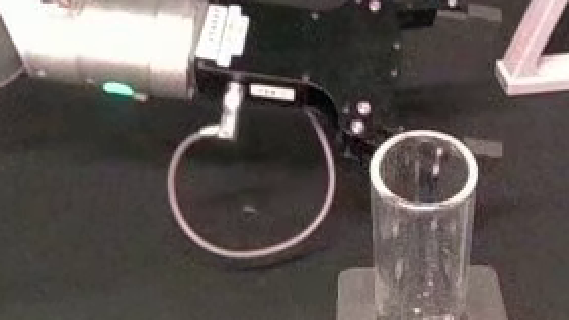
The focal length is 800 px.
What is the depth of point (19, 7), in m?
0.355
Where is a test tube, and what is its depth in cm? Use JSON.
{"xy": [424, 171], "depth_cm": 13.7}
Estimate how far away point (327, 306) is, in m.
0.402
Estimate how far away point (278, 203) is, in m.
0.453
